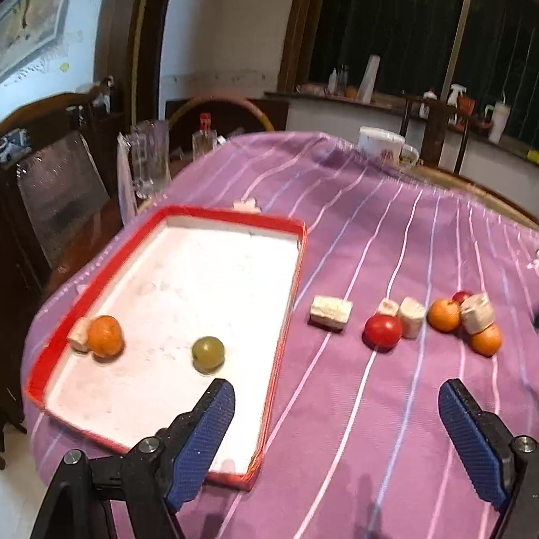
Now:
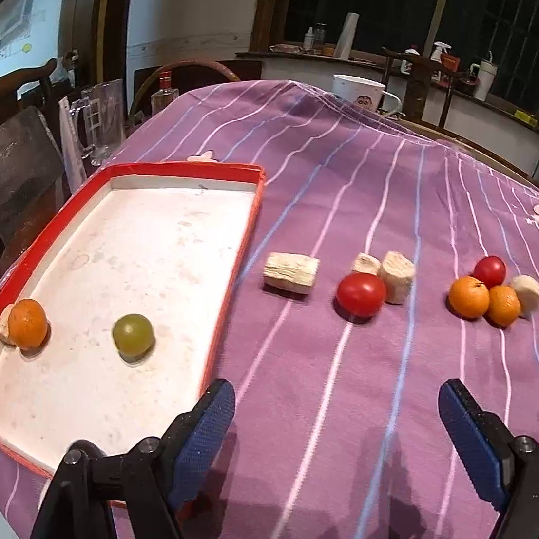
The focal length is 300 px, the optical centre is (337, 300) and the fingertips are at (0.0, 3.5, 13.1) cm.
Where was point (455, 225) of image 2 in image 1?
[462, 273]
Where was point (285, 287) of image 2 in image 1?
[327, 323]
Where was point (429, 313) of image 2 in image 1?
[435, 345]
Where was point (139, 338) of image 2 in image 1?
[213, 355]
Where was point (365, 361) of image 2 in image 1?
[384, 380]
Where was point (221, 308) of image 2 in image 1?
[281, 335]
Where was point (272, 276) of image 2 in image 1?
[316, 314]
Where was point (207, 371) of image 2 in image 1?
[274, 381]
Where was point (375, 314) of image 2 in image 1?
[394, 345]
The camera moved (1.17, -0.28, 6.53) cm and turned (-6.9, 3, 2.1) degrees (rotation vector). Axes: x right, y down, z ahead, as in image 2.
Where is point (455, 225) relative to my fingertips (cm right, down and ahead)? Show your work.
Match in image 1: (462, 273)
Lens distortion: large, but it has little effect on this depth
With the camera's turn undone = (462, 273) rotated by (6.9, -3, -2.1) degrees = (444, 233)
Parallax in x = 444 - 455 = -11 px
Pixels from centre = 444 - 337 = 107 px
Depth = (focal length · move right - pixels from centre · move ahead) / parallax = (300 · 1.17 - 107 · 6.53) / (-11) = (351 - 698.71) / (-11) = -347.71 / (-11) = 31.6 cm
Right of the camera ≈ 13.4 cm
Down from the camera ≈ -8.5 cm
Offset = (right, down, depth) - fingertips = (13.4, -8.5, 31.6) - (0.0, 3.5, 13.1) = (13.4, -12.0, 18.5) cm
Would closing now pinch that exact spot? no
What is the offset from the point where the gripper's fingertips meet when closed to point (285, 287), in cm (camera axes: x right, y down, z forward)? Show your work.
Match in image 1: (327, 323)
Lens distortion: small
With the camera's turn undone = (327, 323) rotated by (6.9, -3, -2.1) degrees = (311, 287)
Parallax in x = 311 - 285 = 26 px
Pixels from centre = 311 - 337 = -26 px
Depth = (focal length · move right - pixels from centre · move ahead) / parallax = (300 · 1.17 - (-26) · 6.53) / 26 = (351 - (-169.78)) / 26 = 520.78 / 26 = 20.0 cm
Right of the camera = (x - centre x) · depth / focal length = (285 - 337) · 20.0 / 300 = -3.5 cm
Down from the camera = (y - centre y) · depth / focal length = (287 - 300) · 20.0 / 300 = -0.9 cm
Offset = (right, down, depth) - fingertips = (-3.5, -0.9, 20.0) - (0.0, 3.5, 13.1) = (-3.5, -4.4, 6.9) cm
Would closing now pinch that exact spot? no
